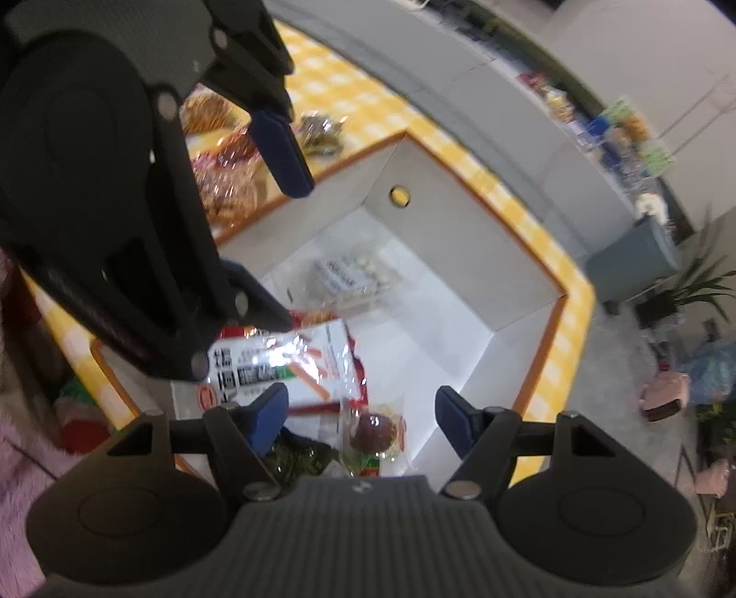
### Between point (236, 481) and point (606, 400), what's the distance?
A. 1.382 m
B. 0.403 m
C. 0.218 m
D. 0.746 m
A

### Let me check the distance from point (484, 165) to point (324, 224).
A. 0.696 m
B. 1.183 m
B

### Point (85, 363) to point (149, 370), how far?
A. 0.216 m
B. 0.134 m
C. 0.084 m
A

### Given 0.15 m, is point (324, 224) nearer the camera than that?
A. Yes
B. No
B

